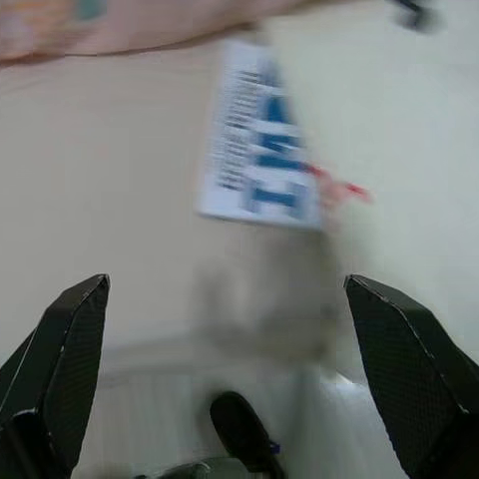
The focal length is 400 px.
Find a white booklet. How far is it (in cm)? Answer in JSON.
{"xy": [263, 150], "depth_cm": 28.8}
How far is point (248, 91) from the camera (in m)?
0.302
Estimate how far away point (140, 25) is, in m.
0.321
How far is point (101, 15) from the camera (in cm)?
31.7
